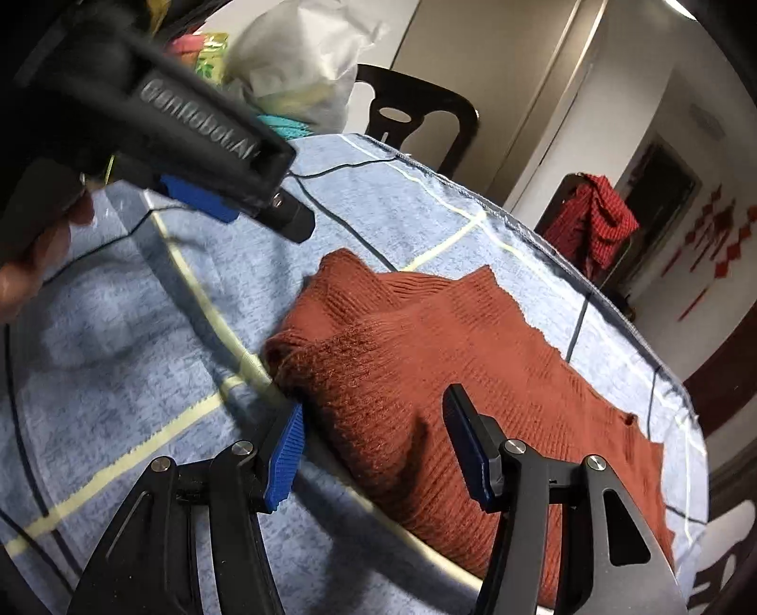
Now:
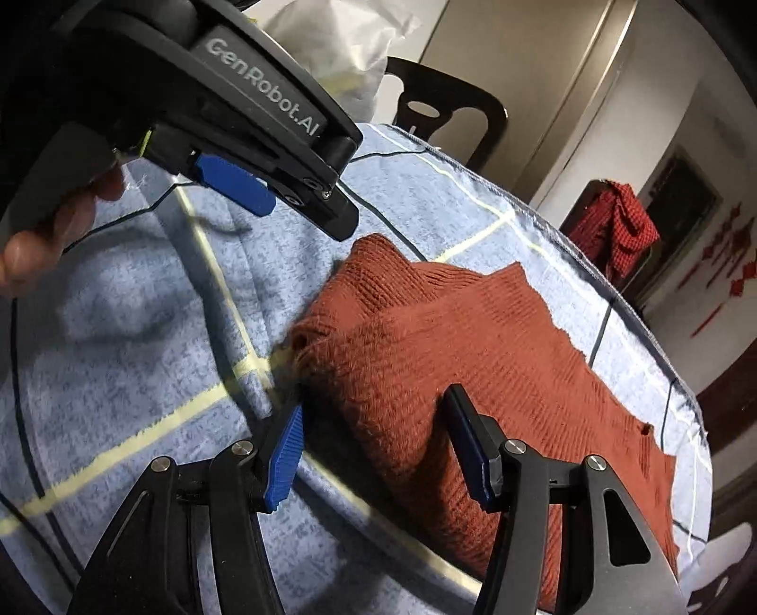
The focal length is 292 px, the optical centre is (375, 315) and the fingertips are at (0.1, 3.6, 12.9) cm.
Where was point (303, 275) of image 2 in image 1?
[274, 293]
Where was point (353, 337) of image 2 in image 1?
[331, 345]
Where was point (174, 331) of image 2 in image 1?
[157, 354]
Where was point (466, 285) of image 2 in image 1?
[435, 291]
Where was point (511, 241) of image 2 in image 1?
[482, 244]
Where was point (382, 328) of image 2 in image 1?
[360, 336]
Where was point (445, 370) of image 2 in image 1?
[417, 376]
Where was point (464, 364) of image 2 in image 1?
[435, 369]
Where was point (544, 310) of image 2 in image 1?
[516, 310]
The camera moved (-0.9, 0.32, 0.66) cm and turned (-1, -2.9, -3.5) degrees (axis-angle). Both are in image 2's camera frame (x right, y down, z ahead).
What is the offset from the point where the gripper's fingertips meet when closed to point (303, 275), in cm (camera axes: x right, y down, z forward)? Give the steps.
Match in image 1: (274, 293)
Lens distortion: too large to triangulate
Depth by eye ≈ 15.5 cm
Right of the camera = (x − centre x) × depth ÷ focal length = (303 − 375) × 15.5 ÷ 292 = -3.8 cm
Down from the camera = (y − centre y) × depth ÷ focal length = (275 − 315) × 15.5 ÷ 292 = -2.1 cm
Offset = (right, down, depth) − fingertips = (-3.8, -2.1, 15.5) − (0.1, 3.6, 12.9) = (-3.9, -5.7, 2.6) cm
Between the fingers? no
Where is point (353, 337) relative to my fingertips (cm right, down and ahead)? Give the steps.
Match in image 1: (331, 345)
Lens distortion: small
Without the rotation = (331, 345) rotated by (1, 2.9, 3.5) degrees = (344, 337)
Parallax in x = 344 − 353 = -9 px, too small to triangulate
Depth by eye ≈ 11.1 cm
Right of the camera = (x − centre x) × depth ÷ focal length = (353 − 375) × 11.1 ÷ 292 = -0.8 cm
Down from the camera = (y − centre y) × depth ÷ focal length = (337 − 315) × 11.1 ÷ 292 = 0.8 cm
Offset = (right, down, depth) − fingertips = (-0.8, 0.8, 11.1) − (0.1, 3.6, 12.9) = (-0.9, -2.8, -1.8) cm
Between the fingers? no
